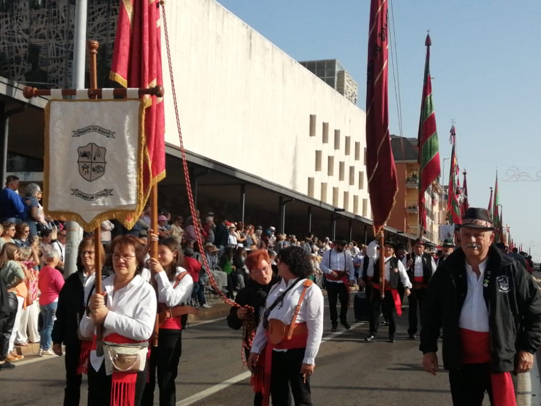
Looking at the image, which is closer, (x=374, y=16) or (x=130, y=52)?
(x=130, y=52)

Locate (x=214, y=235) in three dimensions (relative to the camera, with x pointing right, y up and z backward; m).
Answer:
(-1.57, -0.90, -21.79)

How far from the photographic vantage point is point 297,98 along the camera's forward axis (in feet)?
144

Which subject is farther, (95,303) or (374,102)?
(374,102)

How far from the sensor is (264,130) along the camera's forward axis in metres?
39.1

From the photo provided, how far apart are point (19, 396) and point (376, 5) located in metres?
12.1

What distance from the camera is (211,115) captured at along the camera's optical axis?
33.0m

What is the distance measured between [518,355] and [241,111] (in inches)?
1251

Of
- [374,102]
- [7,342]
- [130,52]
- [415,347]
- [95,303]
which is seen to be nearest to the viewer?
[95,303]

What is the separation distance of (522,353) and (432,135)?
2220 centimetres

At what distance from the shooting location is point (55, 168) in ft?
18.5

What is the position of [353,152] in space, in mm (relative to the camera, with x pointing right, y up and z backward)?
(6012, 3675, -56338)

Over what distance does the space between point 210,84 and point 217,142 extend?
254 cm

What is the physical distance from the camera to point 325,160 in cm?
4942

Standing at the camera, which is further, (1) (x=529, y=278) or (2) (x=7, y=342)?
(2) (x=7, y=342)

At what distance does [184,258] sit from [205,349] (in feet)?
18.8

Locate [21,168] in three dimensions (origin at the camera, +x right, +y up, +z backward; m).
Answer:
(-9.31, 1.28, -29.00)

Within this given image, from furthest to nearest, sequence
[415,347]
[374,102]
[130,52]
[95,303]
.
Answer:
[374,102], [415,347], [130,52], [95,303]

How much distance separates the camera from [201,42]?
105ft

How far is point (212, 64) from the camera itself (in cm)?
3304

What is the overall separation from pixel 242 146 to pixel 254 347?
99.6ft

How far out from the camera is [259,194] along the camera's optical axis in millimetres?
31818

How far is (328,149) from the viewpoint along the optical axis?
5007 centimetres
